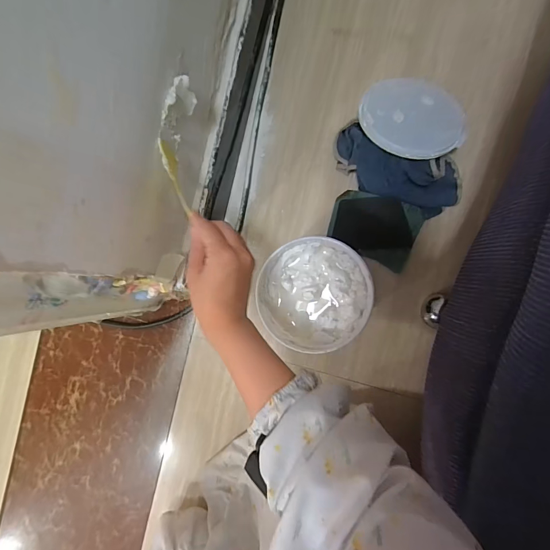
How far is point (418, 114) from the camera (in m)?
0.529
